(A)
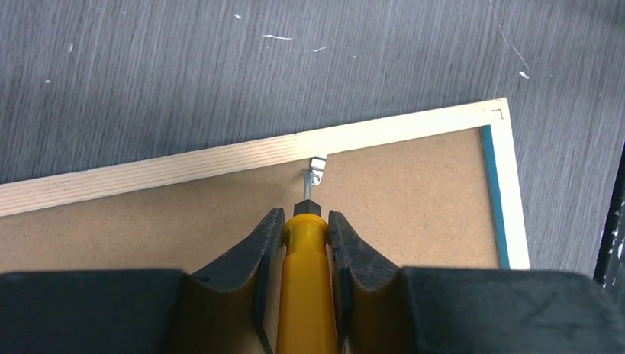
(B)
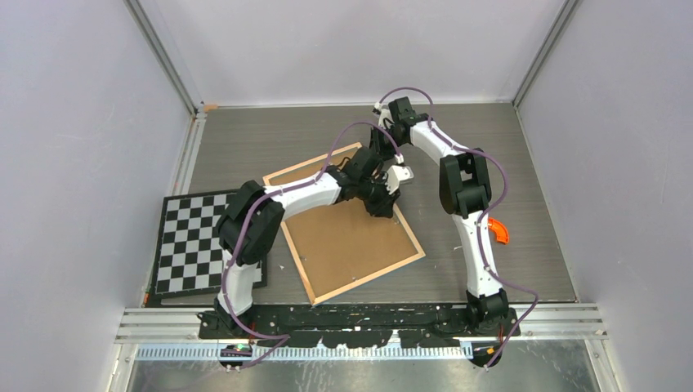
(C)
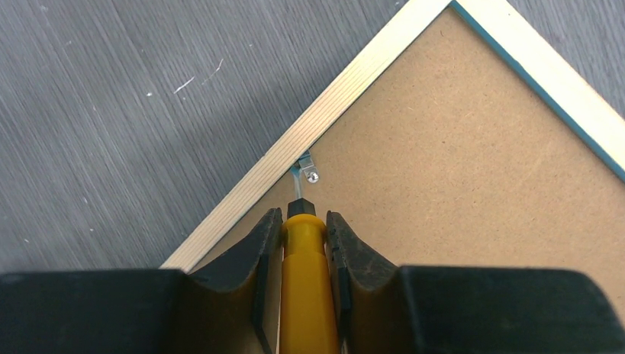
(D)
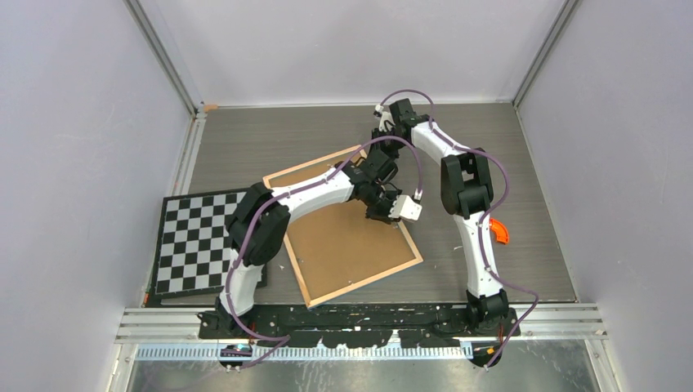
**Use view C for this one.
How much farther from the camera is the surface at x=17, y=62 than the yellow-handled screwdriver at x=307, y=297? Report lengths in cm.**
12.3 centimetres behind.

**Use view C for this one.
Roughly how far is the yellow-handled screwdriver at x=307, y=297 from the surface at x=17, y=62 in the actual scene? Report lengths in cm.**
That's roughly 25.5 centimetres.

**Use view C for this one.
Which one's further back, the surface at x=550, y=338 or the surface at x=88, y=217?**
The surface at x=88, y=217 is deeper.

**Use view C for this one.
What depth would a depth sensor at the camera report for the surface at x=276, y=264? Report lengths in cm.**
I'd say 11.3 centimetres.

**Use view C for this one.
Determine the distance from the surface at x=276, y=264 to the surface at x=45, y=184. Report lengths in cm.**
About 21.4 centimetres.

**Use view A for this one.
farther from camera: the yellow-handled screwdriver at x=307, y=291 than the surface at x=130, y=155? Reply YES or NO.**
NO

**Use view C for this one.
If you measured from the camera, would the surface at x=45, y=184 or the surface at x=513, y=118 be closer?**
Pretty sure it's the surface at x=513, y=118.

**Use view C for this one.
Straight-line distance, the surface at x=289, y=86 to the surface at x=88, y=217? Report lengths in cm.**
Roughly 17.1 centimetres in a straight line.

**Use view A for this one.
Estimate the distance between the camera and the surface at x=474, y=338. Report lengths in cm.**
That's 3.0 centimetres.

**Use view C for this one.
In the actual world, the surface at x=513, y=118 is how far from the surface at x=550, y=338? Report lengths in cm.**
Somewhere around 17.3 centimetres.

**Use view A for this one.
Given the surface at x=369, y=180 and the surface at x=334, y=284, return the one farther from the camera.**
Farther: the surface at x=369, y=180

